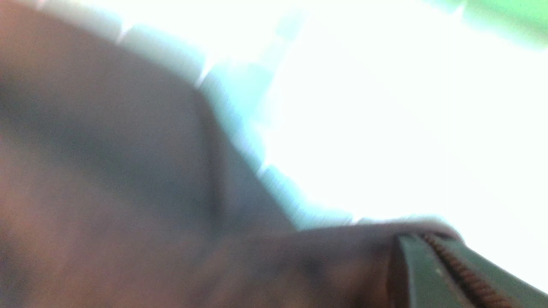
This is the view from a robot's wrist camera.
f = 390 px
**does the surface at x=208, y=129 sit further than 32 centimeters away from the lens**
Nope

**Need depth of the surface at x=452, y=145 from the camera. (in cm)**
18.0 centimeters

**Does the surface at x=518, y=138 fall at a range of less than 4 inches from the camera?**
Nope

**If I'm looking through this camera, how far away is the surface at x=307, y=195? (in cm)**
17.4 centimeters

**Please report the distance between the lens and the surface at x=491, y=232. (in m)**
0.168 meters

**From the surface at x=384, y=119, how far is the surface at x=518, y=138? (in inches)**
2.4 inches

